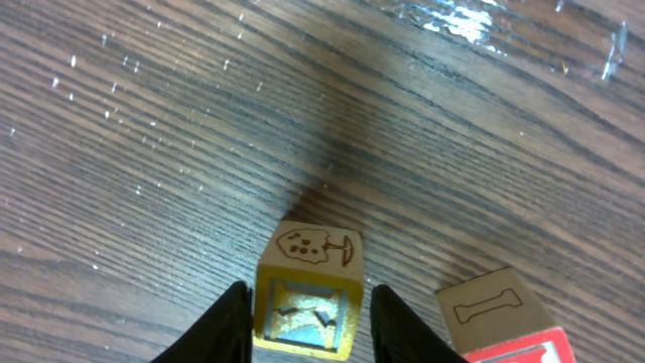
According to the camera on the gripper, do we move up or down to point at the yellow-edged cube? up
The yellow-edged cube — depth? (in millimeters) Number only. 90
